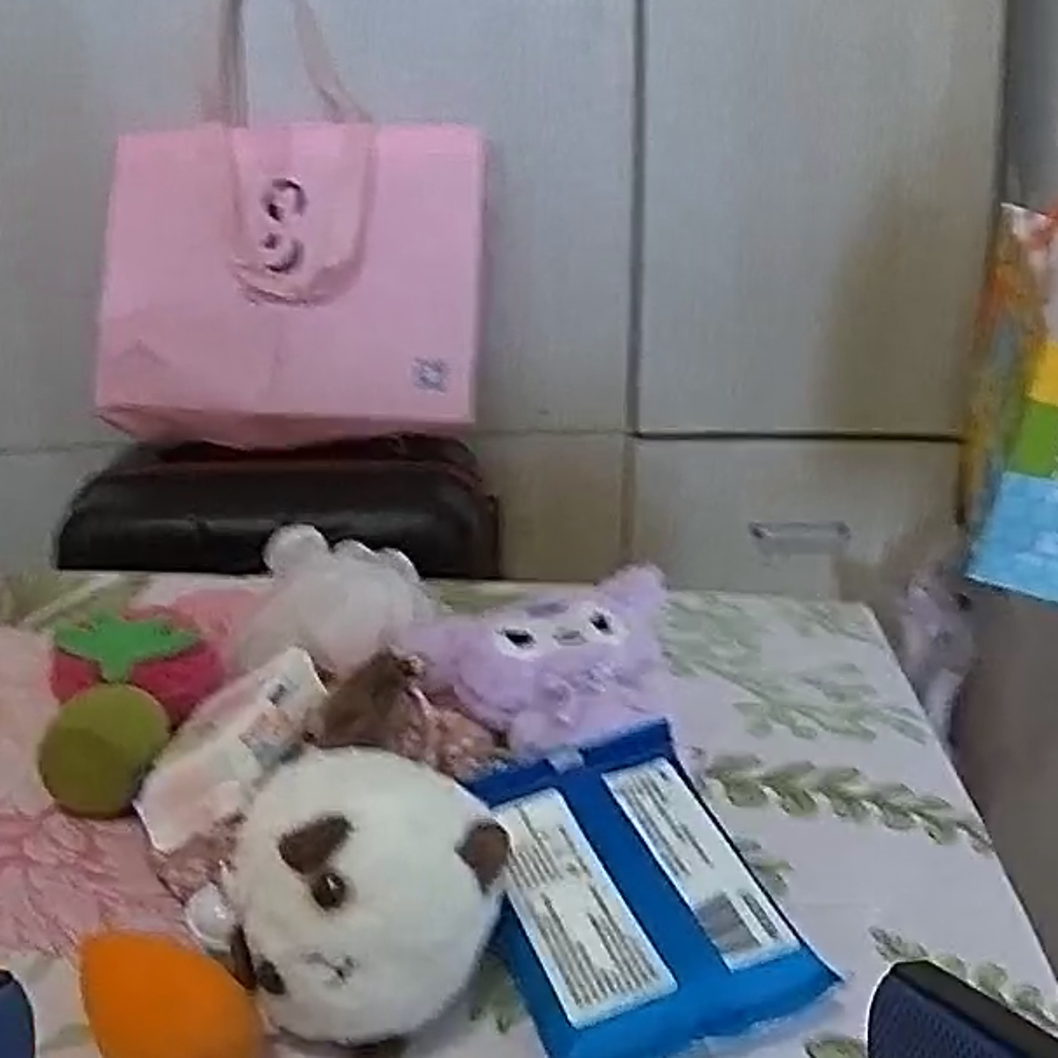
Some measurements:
A mislabeled point sits on the blue packs near (x=646, y=908) although it was supposed to mark the orange toy near (x=175, y=1022). Is the mistake an offset to the right or left?
right
To slide the orange toy near (x=175, y=1022) horizontally in the image until it touches the white plush near (x=367, y=865), which way does the orange toy near (x=175, y=1022) move, left or right?
right
If the white plush near (x=367, y=865) stays put and the blue packs near (x=646, y=908) is nudged so they separate, which way is the blue packs near (x=646, y=908) nudged, right or left, as the camera sees it?
right
